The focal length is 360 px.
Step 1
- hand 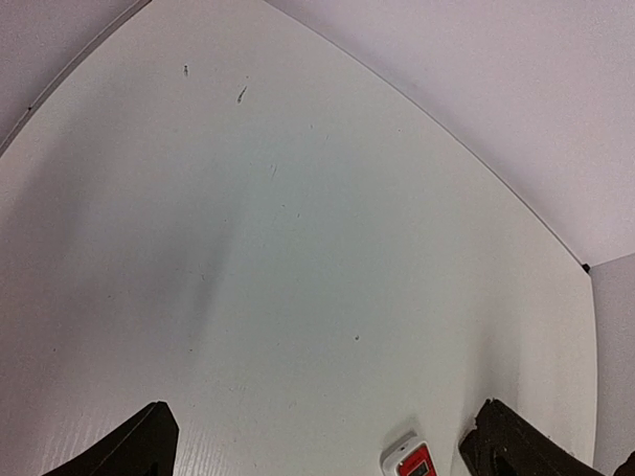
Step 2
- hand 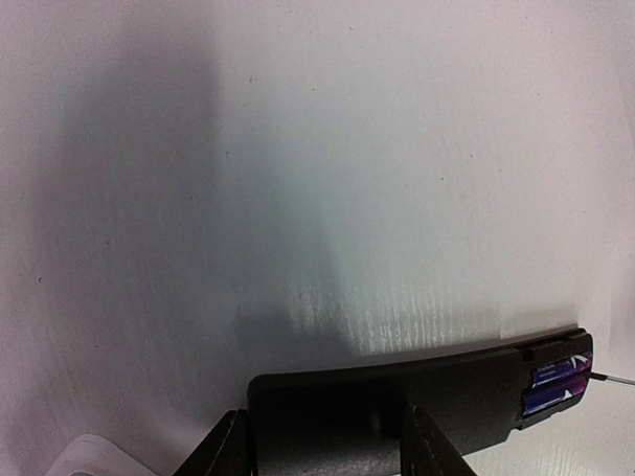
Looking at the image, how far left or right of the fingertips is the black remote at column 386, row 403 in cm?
1.7 right

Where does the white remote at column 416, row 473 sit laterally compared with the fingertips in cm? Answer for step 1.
8.8 right

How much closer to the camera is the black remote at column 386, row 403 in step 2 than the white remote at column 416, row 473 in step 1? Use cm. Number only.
19.4

